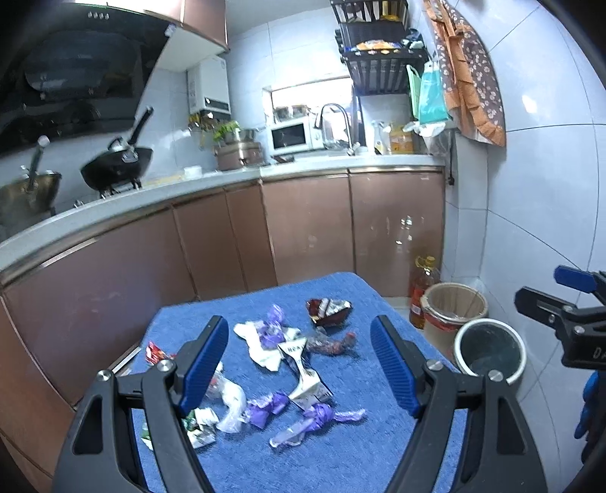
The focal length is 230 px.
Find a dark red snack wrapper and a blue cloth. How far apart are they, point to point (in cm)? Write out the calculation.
Dark red snack wrapper: pixel (322, 308), depth ≈ 46.9 cm
Blue cloth: pixel (341, 452), depth ≈ 20.2 cm
Gap in the image plane ≈ 12.7 cm
Depth gap = 46.9 − 20.2 = 26.7 cm
Distance = √(gap in the image plane² + depth gap²) = √(12.7² + 26.7²) = 29.6 cm
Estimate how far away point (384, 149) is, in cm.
132.4
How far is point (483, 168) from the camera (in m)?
0.637
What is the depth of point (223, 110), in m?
1.378
